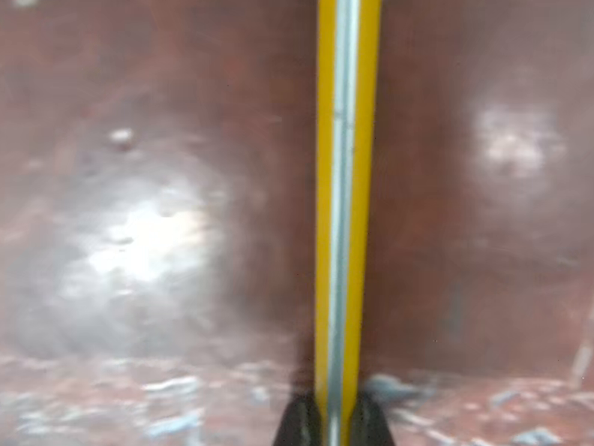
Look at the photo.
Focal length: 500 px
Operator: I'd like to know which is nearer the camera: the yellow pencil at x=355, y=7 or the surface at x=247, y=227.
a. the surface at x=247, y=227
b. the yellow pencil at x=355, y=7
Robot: b. the yellow pencil at x=355, y=7
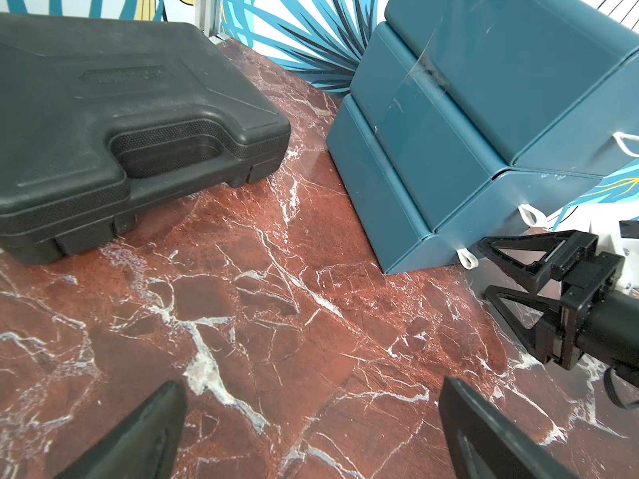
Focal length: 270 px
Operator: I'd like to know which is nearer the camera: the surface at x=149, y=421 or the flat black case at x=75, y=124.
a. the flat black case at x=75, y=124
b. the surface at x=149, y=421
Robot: b. the surface at x=149, y=421
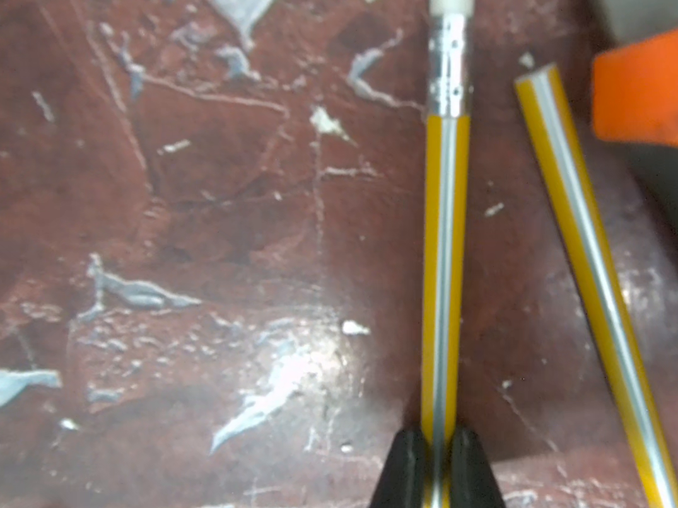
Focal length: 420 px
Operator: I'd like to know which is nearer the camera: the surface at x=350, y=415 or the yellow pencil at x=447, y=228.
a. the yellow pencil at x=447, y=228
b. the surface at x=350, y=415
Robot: a. the yellow pencil at x=447, y=228
